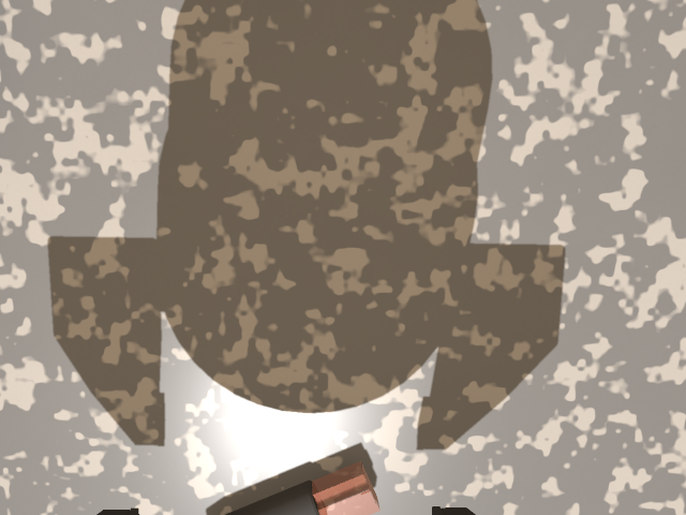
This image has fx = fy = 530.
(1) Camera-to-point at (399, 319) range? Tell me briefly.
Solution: The point at (399, 319) sits 14.7 centimeters from the camera.
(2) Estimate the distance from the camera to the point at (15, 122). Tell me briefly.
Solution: The depth at the point at (15, 122) is 13.0 centimeters.
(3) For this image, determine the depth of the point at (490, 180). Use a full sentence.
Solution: The distance between the lens and the point at (490, 180) is 14.3 centimeters.
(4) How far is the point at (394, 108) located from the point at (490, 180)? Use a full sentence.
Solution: The segment joining the point at (394, 108) and the point at (490, 180) has a length of 3.1 centimeters.
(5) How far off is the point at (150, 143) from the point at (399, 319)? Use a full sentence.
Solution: The segment joining the point at (399, 319) and the point at (150, 143) has a length of 8.0 centimeters.
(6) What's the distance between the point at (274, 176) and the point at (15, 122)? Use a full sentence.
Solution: The vector from the point at (274, 176) to the point at (15, 122) has a length of 6.8 centimeters.
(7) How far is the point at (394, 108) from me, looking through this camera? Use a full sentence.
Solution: The distance between the lens and the point at (394, 108) is 13.8 centimeters.
